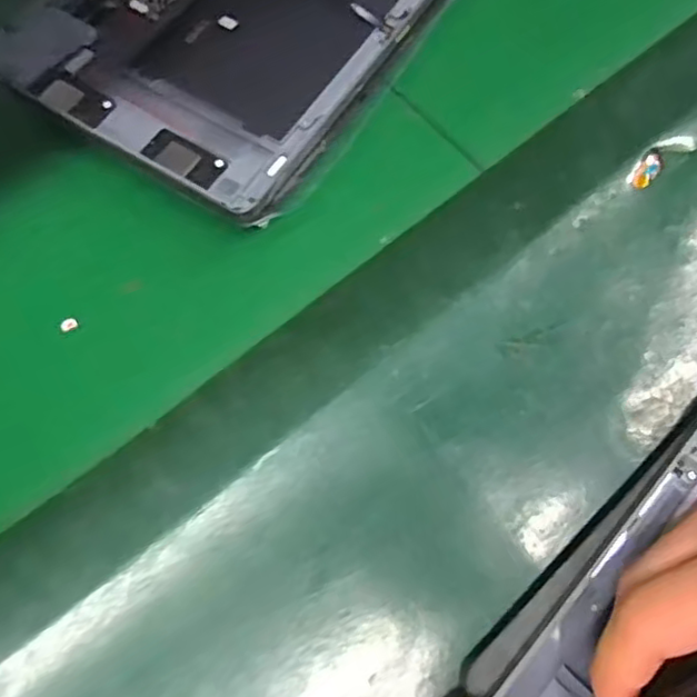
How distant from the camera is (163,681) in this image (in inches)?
10.43

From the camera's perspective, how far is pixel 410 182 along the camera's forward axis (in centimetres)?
33.5

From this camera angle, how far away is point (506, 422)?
0.283 m

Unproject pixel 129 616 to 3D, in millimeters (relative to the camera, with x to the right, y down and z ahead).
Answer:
(-79, 99, 270)

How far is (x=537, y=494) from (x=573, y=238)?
11.8 centimetres

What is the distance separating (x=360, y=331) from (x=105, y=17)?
206 mm

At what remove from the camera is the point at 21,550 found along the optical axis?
284 millimetres

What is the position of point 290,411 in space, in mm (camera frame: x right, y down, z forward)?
(-22, 26, 290)

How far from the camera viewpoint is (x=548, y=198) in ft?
1.039

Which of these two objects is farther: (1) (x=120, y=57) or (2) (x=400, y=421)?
(1) (x=120, y=57)

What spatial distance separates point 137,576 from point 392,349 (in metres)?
0.131

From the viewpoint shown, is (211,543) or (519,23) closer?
(211,543)

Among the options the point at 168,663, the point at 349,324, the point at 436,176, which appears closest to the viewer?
the point at 168,663

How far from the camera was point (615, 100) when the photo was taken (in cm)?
33.2

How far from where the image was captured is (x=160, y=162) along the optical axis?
315 mm

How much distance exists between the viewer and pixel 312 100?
0.323 m

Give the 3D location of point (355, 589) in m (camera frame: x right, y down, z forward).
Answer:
(0.004, 0.093, 0.271)

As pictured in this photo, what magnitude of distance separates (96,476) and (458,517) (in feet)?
0.476

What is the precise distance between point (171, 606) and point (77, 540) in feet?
0.155

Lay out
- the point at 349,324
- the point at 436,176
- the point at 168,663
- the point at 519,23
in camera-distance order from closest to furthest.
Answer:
the point at 168,663 → the point at 349,324 → the point at 436,176 → the point at 519,23

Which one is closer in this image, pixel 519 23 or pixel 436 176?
pixel 436 176

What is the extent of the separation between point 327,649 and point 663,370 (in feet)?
0.581

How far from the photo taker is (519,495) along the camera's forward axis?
27.5cm
